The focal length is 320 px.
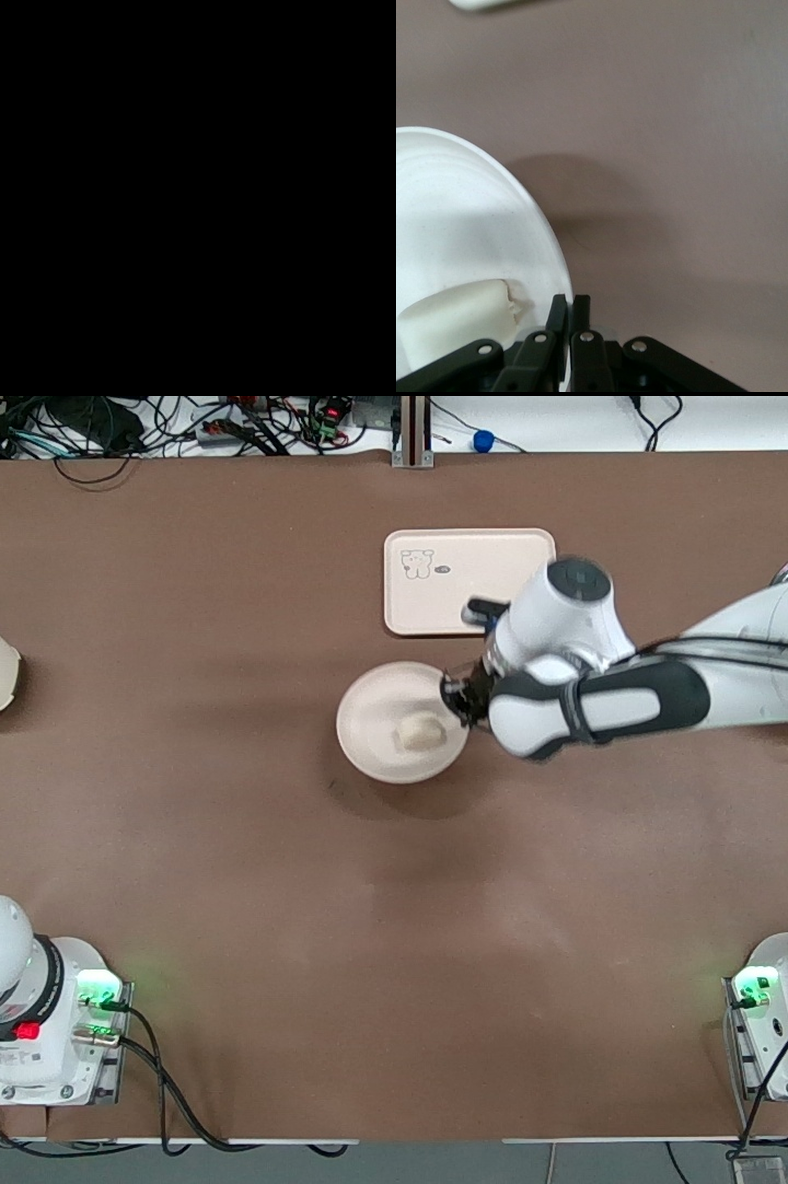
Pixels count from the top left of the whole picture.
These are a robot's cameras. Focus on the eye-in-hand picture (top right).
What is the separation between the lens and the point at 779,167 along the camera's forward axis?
0.697ft

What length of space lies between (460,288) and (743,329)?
19.9cm

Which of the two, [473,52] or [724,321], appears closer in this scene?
[724,321]

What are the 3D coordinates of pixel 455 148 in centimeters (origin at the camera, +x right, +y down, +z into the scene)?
(-7.5, -2.6, 17.3)

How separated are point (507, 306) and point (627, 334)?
0.348ft

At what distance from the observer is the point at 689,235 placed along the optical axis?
23.2 cm

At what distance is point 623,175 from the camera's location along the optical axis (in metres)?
0.241

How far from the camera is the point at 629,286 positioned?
0.244 meters

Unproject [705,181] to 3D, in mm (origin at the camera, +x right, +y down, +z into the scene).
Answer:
(81, -10, 226)

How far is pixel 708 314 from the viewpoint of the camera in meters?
0.232

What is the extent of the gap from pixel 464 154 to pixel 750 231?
0.637 ft

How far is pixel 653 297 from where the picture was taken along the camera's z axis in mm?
240

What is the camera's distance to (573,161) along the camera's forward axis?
24.9 cm

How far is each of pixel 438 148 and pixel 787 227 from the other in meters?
0.227

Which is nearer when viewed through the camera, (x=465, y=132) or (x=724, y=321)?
(x=724, y=321)

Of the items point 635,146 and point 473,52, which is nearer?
point 635,146

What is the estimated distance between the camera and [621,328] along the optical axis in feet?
0.804
